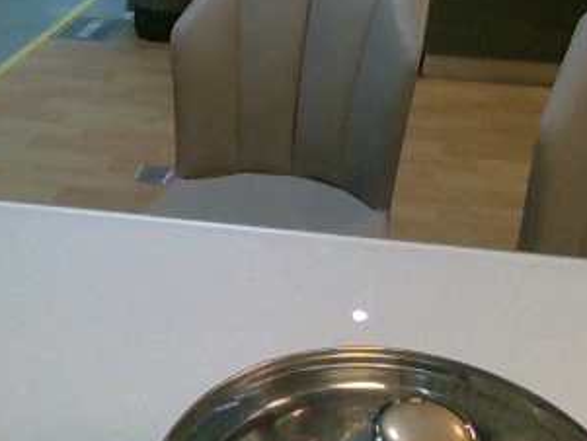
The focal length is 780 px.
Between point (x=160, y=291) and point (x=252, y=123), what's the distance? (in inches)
roughly 35.7 inches
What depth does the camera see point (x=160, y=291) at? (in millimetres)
Estimated at 743 millimetres.
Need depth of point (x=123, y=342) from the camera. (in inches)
It's roughly 26.4 inches from the lens.
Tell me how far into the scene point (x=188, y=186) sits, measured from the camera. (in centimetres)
It's 158.4 centimetres away.
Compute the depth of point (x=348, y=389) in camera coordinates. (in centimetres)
Around 43.2 centimetres.
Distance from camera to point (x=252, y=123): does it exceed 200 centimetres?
No
